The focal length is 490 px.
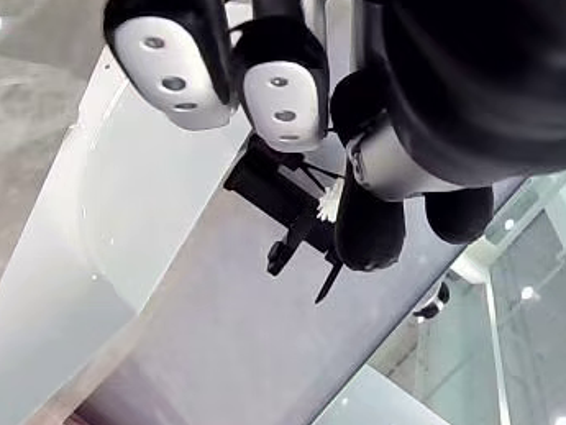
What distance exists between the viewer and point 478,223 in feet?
0.379

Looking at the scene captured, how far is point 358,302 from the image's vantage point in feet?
2.481

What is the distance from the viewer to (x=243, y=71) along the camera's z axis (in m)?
0.097

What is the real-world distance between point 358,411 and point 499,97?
0.837 m

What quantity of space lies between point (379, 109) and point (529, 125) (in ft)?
0.124

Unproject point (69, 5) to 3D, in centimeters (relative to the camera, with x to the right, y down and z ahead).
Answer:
(-7.5, -7.4, 18.0)

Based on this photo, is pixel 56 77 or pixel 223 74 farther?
pixel 56 77

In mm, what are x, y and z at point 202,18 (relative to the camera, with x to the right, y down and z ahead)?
(-15, -36, 90)

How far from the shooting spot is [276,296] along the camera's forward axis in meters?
0.783

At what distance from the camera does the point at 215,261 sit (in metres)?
0.786

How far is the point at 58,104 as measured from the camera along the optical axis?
0.710 ft

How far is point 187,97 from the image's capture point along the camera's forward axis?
0.112m

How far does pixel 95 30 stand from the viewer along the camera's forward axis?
0.200 meters

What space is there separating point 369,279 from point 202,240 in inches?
10.24

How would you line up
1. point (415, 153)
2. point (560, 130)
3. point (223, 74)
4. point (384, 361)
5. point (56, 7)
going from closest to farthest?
1. point (560, 130)
2. point (415, 153)
3. point (223, 74)
4. point (56, 7)
5. point (384, 361)

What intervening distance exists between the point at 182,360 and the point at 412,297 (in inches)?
15.39

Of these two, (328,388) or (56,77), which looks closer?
(56,77)

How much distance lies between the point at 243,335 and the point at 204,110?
2.414 ft

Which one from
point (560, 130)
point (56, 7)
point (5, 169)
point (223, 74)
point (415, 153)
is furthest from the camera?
point (5, 169)

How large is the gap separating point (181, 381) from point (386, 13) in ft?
2.906

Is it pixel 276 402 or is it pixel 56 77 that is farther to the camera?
pixel 276 402

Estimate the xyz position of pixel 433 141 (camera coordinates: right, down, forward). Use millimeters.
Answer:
(24, -11, 75)

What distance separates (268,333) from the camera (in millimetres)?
809
